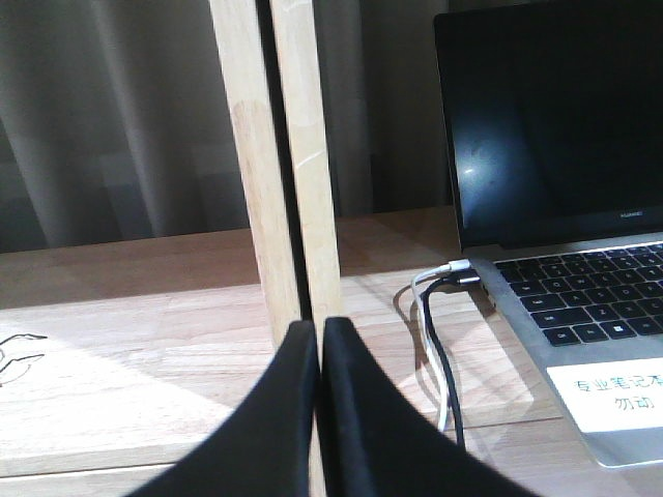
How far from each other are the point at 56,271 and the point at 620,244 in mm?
537

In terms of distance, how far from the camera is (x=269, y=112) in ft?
0.759

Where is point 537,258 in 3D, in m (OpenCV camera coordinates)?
(0.182, 0.027, 0.433)

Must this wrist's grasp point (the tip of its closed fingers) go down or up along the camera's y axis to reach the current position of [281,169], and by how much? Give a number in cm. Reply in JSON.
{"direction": "up", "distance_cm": 5.8}

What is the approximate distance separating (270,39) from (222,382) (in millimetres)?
234

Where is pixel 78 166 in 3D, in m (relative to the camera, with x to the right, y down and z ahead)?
(-0.291, -0.072, 0.618)

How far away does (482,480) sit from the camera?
2.39 inches

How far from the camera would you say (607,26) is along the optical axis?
457 mm

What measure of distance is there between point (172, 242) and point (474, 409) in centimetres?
37.7

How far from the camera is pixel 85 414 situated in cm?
34.2

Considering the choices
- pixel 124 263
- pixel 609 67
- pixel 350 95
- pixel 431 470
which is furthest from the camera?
pixel 350 95

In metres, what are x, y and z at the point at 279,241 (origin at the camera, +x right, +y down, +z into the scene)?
(-0.021, 0.008, 0.254)

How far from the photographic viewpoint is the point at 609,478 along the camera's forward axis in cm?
34.8

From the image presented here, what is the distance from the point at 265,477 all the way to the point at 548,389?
0.970 feet

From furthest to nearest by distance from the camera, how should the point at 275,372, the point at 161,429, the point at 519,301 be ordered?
the point at 519,301 > the point at 161,429 > the point at 275,372

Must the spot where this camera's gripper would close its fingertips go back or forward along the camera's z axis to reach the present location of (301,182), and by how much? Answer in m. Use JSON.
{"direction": "forward", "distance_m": 0.129}

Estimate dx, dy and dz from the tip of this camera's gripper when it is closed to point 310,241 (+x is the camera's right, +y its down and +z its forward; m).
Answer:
(-0.006, -0.022, 0.141)

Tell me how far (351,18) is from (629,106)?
28.2 centimetres

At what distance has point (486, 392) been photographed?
1.073ft

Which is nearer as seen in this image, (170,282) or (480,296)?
(480,296)

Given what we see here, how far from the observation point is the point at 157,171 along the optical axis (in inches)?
24.53

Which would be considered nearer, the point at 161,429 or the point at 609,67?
the point at 161,429

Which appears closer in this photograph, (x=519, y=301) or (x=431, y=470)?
(x=431, y=470)

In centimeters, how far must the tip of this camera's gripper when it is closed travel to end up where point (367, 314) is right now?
29.7

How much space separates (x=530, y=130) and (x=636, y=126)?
93mm

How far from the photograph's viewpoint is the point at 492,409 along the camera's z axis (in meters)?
0.319

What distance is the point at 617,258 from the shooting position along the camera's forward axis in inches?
16.63
